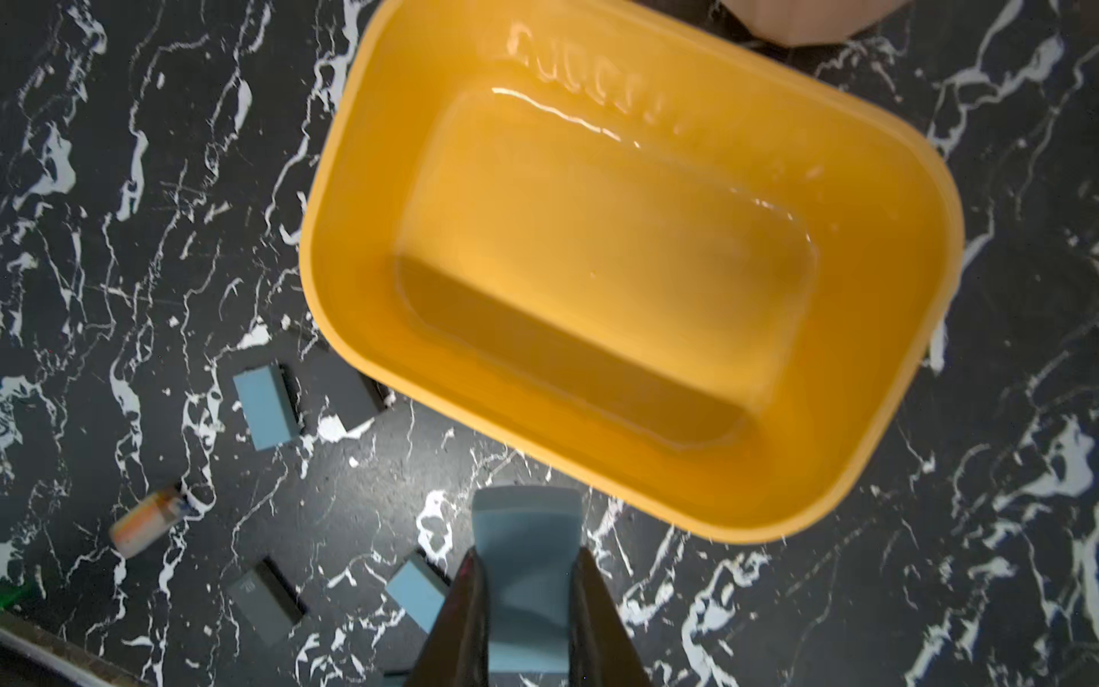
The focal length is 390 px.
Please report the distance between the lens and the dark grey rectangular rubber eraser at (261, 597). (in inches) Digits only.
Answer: 9.4
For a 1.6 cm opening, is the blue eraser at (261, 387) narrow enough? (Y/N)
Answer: N.
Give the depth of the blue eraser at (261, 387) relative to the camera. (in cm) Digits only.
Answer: 22.8
